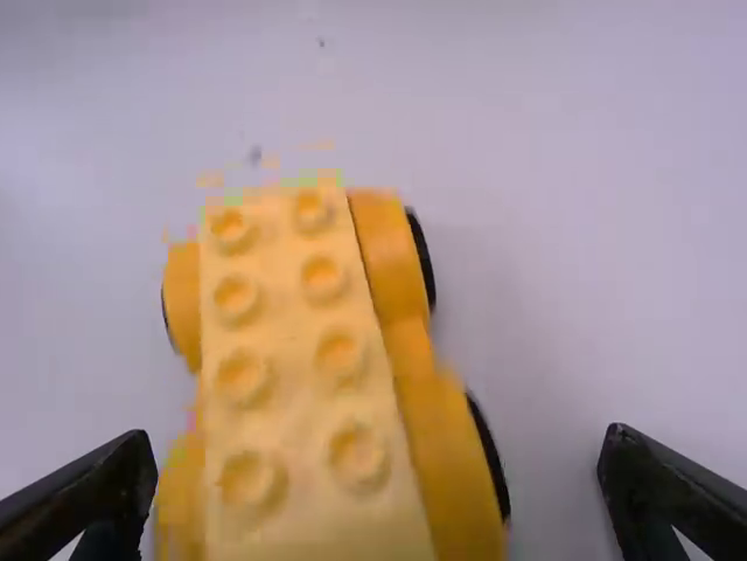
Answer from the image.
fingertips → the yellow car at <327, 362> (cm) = 3.0
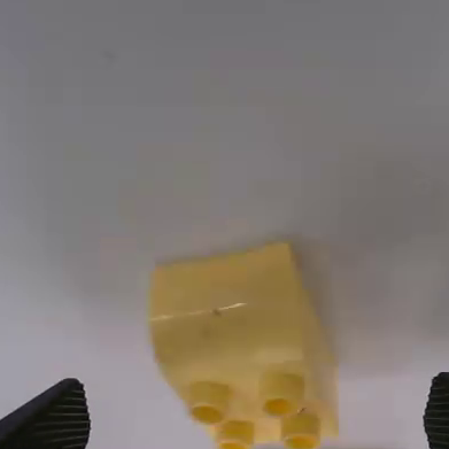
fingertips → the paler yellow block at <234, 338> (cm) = 1.7
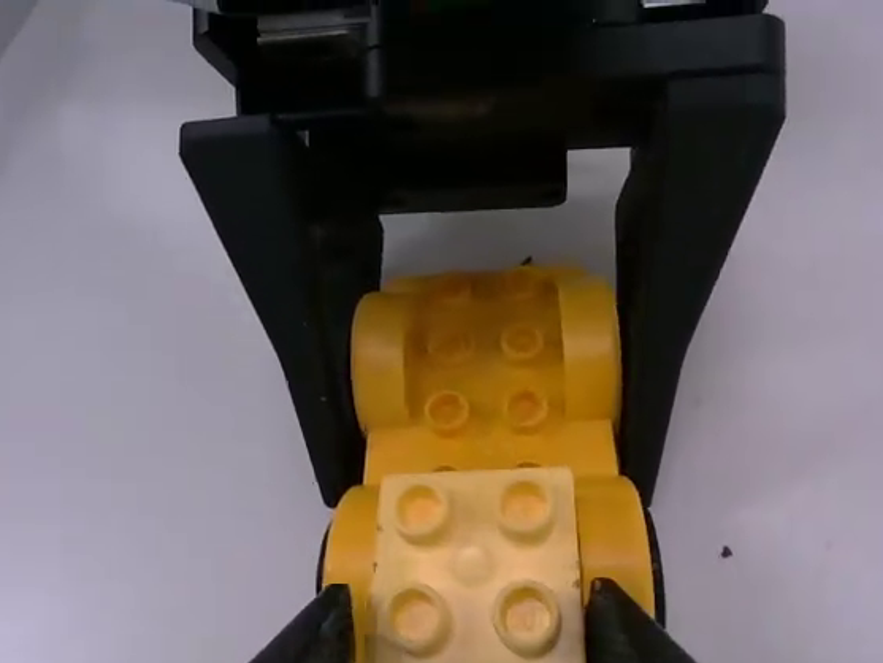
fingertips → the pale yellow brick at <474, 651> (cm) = 0.6
